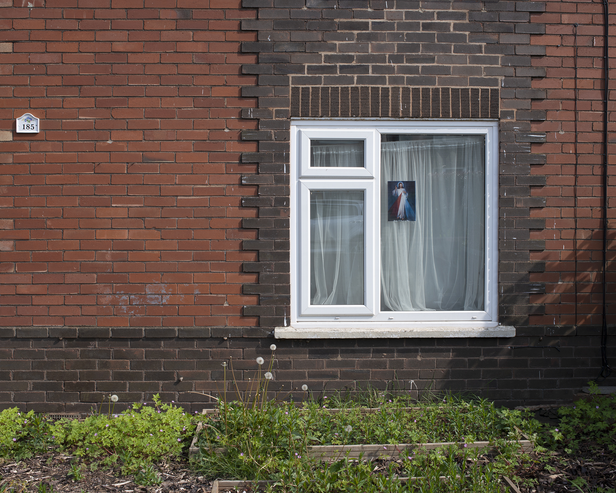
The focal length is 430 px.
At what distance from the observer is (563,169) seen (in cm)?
399

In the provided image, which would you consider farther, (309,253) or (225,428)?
(309,253)

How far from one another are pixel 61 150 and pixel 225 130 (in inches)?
59.0

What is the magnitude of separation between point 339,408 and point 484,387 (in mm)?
1367

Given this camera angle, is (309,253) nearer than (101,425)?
No

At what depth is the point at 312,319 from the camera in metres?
3.98

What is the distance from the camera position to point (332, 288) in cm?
406

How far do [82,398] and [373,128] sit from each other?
11.8ft

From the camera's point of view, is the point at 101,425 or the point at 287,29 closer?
the point at 101,425

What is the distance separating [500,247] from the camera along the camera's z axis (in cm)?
398

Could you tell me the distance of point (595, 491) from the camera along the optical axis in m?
2.89

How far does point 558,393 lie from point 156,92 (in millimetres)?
4596

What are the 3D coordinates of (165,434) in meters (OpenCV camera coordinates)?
(-1.07, 1.41, 3.23)

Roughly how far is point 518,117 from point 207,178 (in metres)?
2.90

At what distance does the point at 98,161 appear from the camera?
3898 mm

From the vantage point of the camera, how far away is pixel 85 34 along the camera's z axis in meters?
3.89

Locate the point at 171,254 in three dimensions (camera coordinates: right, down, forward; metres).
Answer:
(-1.23, 0.07, 3.90)

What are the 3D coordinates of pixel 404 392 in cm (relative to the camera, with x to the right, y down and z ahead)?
(87, 131, 389)

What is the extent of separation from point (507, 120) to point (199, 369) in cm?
363

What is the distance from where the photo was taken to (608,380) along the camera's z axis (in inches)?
157

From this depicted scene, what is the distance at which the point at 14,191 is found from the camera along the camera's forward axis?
3896 mm
